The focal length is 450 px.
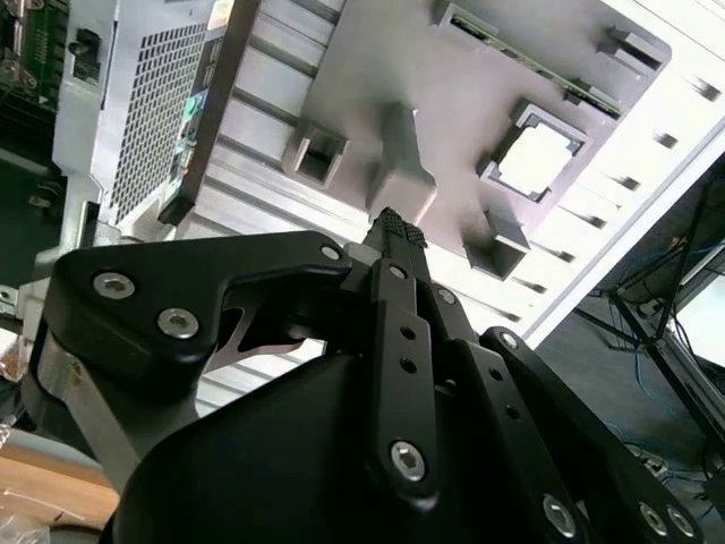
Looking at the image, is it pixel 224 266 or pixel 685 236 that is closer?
pixel 224 266

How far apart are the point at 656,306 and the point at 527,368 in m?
1.539

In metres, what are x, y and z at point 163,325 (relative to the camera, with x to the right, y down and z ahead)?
(-0.031, 0.009, 0.070)

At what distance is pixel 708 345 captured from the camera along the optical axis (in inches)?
53.20

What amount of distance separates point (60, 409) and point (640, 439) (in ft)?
7.161

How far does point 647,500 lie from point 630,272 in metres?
1.497

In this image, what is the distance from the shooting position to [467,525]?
0.065m

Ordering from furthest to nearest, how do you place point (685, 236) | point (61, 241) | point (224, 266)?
point (685, 236) → point (61, 241) → point (224, 266)

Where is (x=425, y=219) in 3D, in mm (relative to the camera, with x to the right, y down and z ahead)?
(55, -43, 385)

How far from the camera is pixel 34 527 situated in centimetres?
92.6

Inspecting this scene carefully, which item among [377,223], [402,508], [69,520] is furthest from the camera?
[69,520]

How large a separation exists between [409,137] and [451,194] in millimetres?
110

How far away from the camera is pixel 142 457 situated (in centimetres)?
6.2

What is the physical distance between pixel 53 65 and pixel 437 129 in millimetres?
280

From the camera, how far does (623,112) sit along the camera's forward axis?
0.304m

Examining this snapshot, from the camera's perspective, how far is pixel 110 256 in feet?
0.257

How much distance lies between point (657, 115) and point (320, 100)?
25.4 cm

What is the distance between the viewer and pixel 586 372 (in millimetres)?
1615

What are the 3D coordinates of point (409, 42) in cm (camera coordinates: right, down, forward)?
(3.4, -15.8, 31.1)

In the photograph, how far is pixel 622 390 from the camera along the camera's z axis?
1649 mm

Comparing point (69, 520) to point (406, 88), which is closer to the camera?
point (406, 88)

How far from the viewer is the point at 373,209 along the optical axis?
22.9 cm

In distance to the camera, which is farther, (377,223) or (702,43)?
(702,43)
